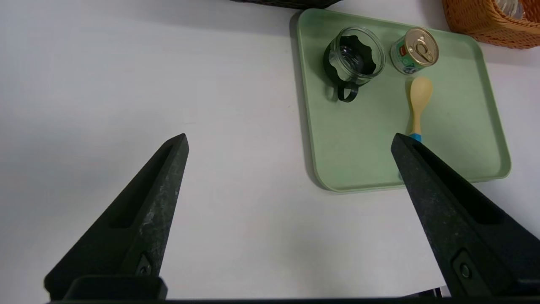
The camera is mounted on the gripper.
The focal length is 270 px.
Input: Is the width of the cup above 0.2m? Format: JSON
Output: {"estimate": false}
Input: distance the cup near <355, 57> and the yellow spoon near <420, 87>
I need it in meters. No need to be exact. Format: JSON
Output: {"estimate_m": 0.13}
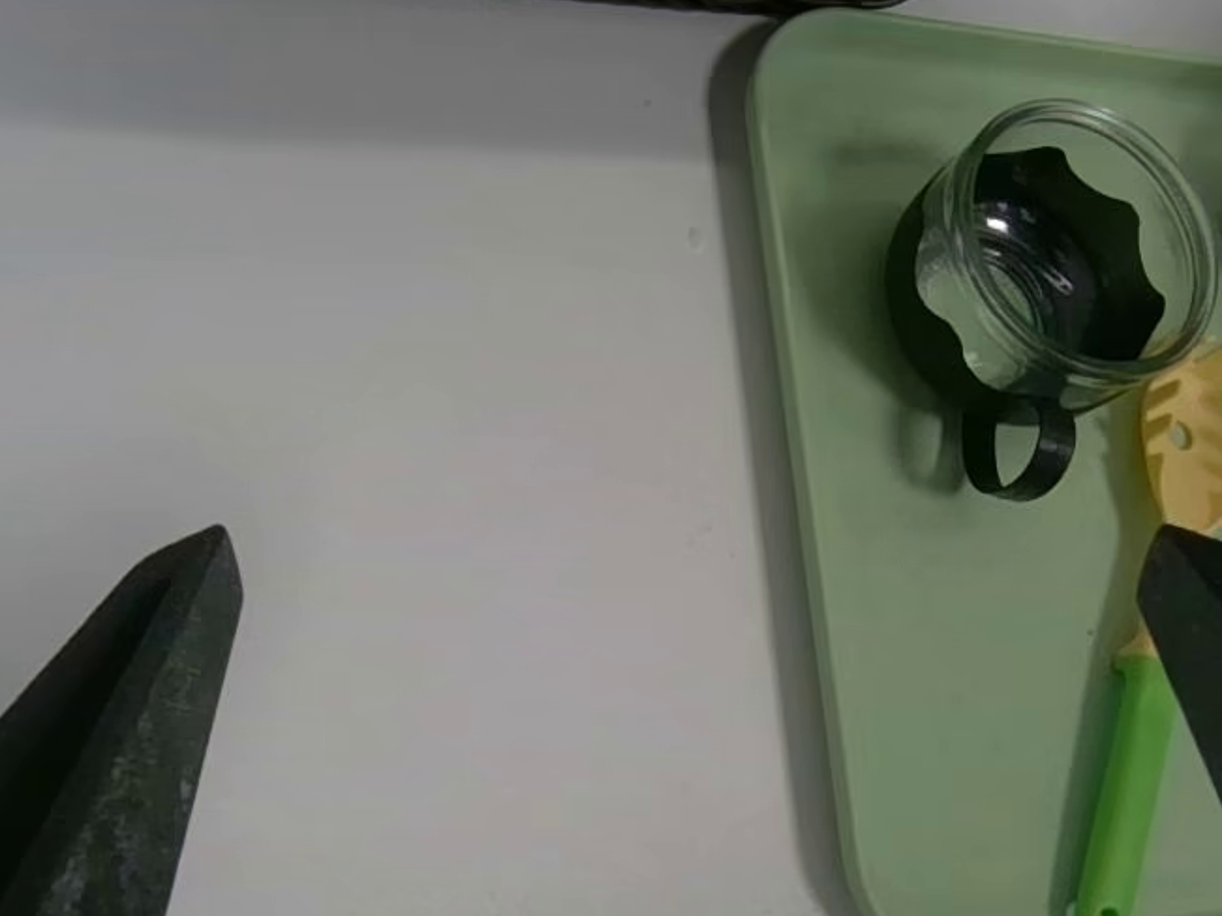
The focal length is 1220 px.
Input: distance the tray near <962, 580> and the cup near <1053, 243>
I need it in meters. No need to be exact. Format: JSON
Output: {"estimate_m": 0.10}
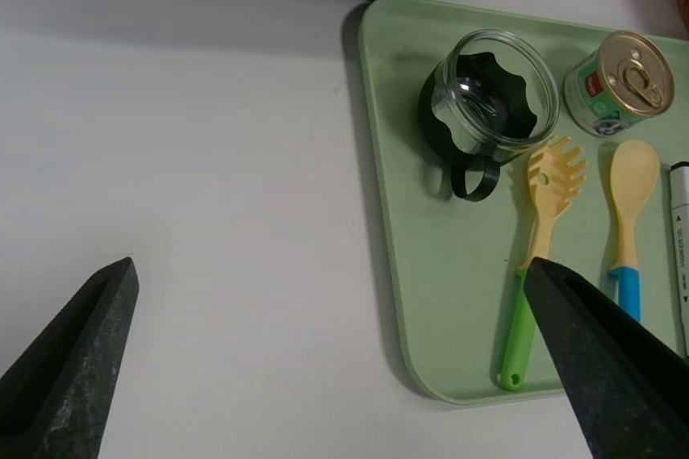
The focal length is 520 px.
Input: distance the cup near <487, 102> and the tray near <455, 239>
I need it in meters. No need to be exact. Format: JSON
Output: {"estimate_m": 0.09}
